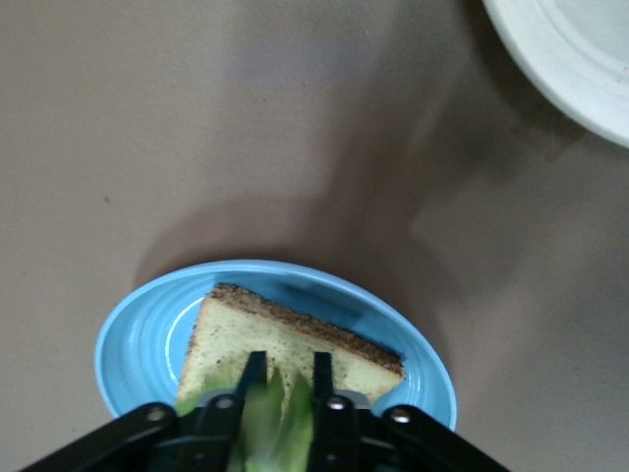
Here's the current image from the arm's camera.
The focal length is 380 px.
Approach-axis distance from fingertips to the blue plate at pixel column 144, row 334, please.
about 54 millimeters
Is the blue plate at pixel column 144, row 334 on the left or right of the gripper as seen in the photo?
left
